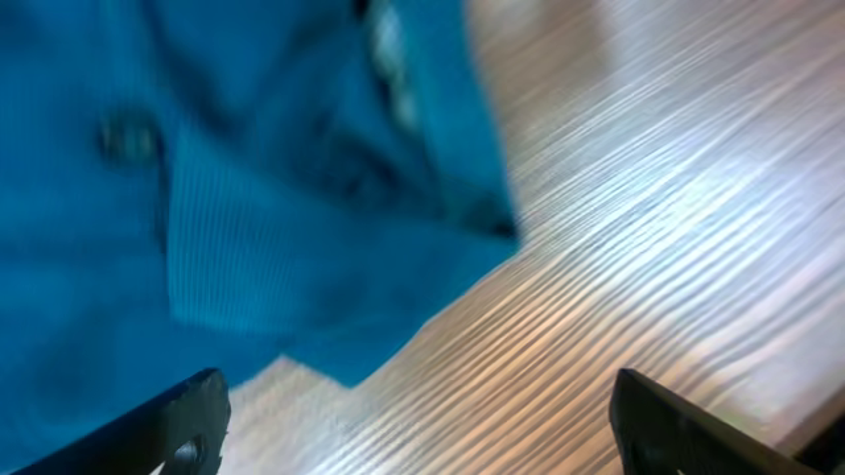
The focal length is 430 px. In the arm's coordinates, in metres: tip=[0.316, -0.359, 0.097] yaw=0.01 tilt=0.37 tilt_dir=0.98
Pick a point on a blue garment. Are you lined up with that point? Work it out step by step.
Blue garment: pixel (312, 223)
Where the gripper would land: (372, 276)
Offset right in the picture ≈ -0.026 m
Offset up in the picture ≈ 0.025 m
Picture right, in the arm's axes = (cos(yaw), sin(yaw)) = (cos(0.01), sin(0.01)) = (1.000, 0.010)
Picture up, in the arm's axes = (-sin(yaw), cos(yaw)) = (-0.010, 1.000)
Move = offset right · picture right + offset up · picture up = -0.026 · (1.000, 0.010) + 0.025 · (-0.010, 1.000) = (-0.026, 0.025) m
New position = tip + move = (0.316, -0.359) + (-0.026, 0.025) = (0.290, -0.334) m
Distance to move = √((-0.026)² + 0.025²) = 0.036 m
Lined up (within 0.02 m)? 0.036 ≥ 0.02, so no
